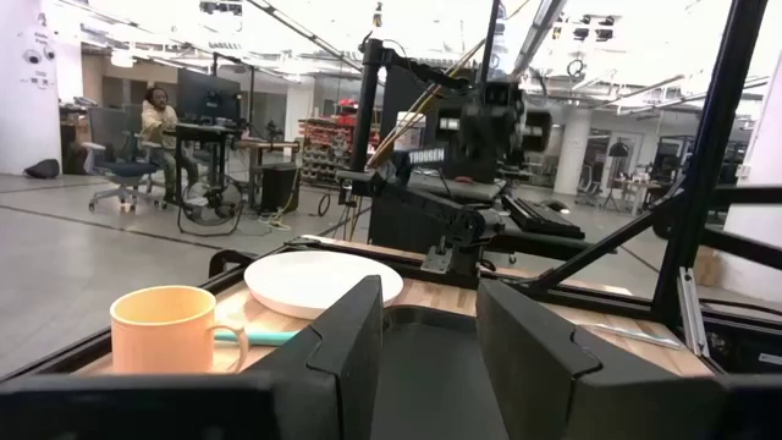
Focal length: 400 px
Operator: What left/right and up/down correction puts the cup dead ahead of the jaws?
(A) right 21 cm, then up 14 cm
(B) left 21 cm, then down 14 cm
(C) left 21 cm, then up 14 cm
(D) right 21 cm, then down 14 cm
Robot: B
Operator: In the approach direction, what's the distance between the fingertips and the cup?
(A) 4 cm
(B) 41 cm
(C) 9 cm
(D) 19 cm
Robot: D
